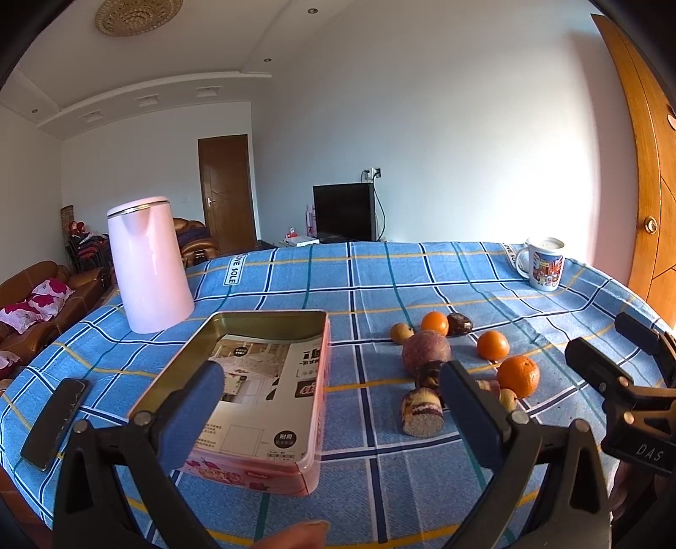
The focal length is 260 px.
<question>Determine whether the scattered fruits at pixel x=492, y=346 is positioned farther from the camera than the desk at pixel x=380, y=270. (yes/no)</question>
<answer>no</answer>
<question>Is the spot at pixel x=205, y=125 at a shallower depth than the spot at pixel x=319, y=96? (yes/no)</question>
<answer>no</answer>
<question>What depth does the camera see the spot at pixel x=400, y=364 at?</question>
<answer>26.5 centimeters</answer>
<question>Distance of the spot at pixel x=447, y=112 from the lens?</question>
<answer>111.7 centimeters</answer>
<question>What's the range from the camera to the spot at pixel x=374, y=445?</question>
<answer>17.3 centimeters</answer>
